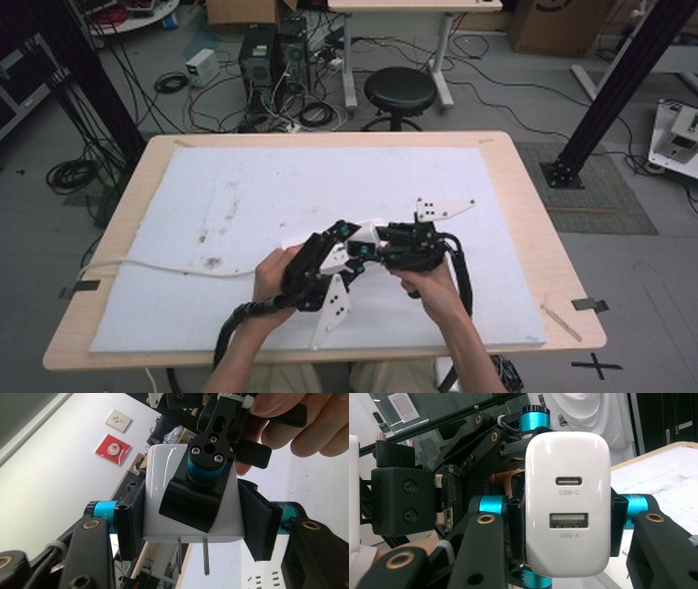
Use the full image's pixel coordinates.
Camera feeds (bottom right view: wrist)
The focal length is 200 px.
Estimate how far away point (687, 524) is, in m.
0.297
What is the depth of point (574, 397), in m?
1.610
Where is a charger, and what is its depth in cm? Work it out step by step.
Position in the image: (568, 502)
Edge pixels: (567, 432), (567, 577)
Size in pixels = 577 - 432 = 145 px
True size: about 6.0 cm
Distance from the camera = focal length * true size / size in pixels = 200 * 6.0 / 145 = 8.3 cm
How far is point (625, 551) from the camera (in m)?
0.249
